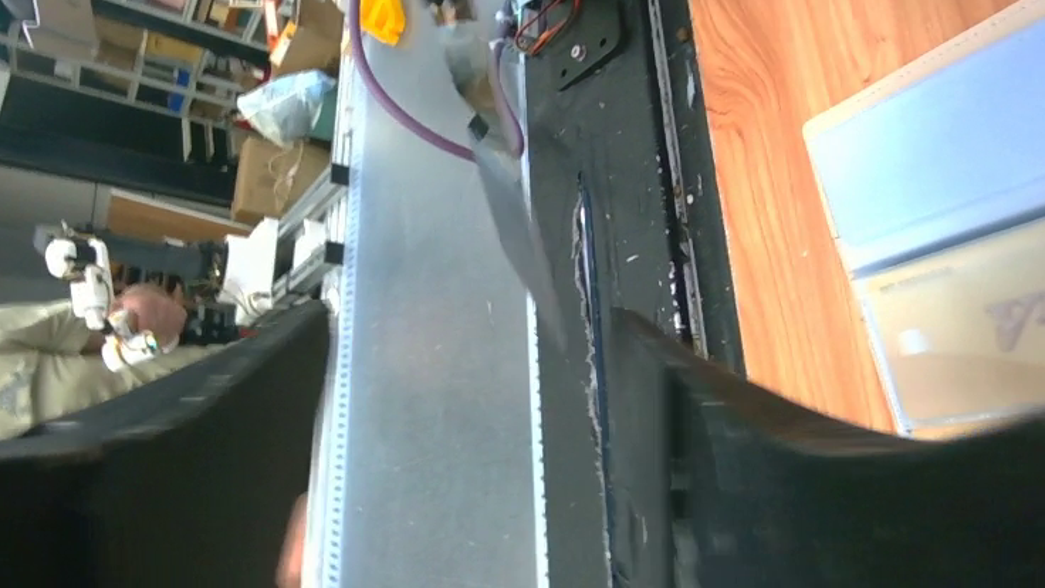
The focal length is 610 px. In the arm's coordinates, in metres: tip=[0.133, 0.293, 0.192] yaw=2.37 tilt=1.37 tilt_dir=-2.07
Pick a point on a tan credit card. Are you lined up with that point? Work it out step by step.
Tan credit card: pixel (983, 311)
Going straight down, the gripper lands at: (841, 377)
Error right in the image ≈ 0.055 m
Error up in the image ≈ 0.015 m
Image right, in the arm's axes = (cos(yaw), sin(yaw)) = (cos(2.37), sin(2.37)) = (-0.717, 0.697)
Image up, in the arm's axes = (-sin(yaw), cos(yaw)) = (-0.697, -0.717)
Move = error right · image right + error up · image up = 0.055 · (-0.717, 0.697) + 0.015 · (-0.697, -0.717) = (-0.050, 0.028) m
Target = tip + move = (0.133, 0.293) + (-0.050, 0.028) = (0.083, 0.321) m
Distance to move = √((-0.050)² + 0.028²) = 0.057 m
Lined up (within 0.02 m)? 0.057 ≥ 0.02, so no
